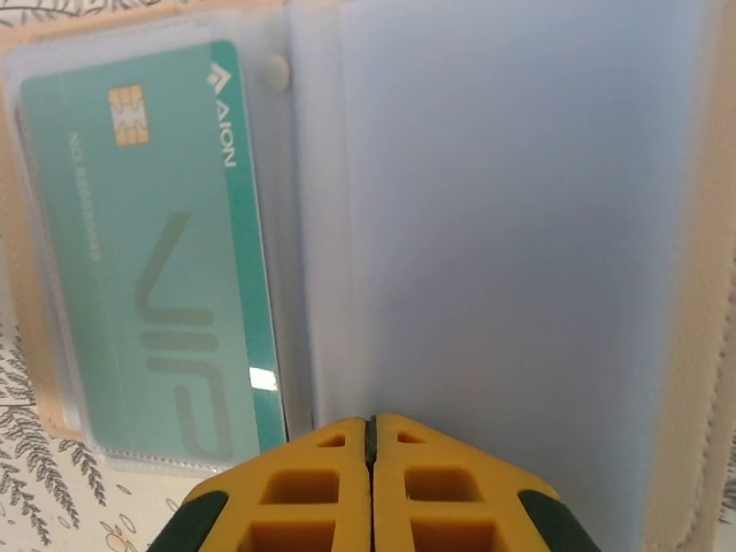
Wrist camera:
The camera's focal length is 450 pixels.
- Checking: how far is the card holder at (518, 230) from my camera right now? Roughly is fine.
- 8 cm or so.
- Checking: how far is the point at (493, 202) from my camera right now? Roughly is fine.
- 8 cm or so.
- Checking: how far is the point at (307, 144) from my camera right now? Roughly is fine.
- 9 cm or so.
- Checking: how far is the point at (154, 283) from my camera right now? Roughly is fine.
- 10 cm or so.
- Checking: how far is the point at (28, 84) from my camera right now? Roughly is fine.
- 10 cm or so.
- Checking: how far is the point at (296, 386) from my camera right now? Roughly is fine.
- 10 cm or so.
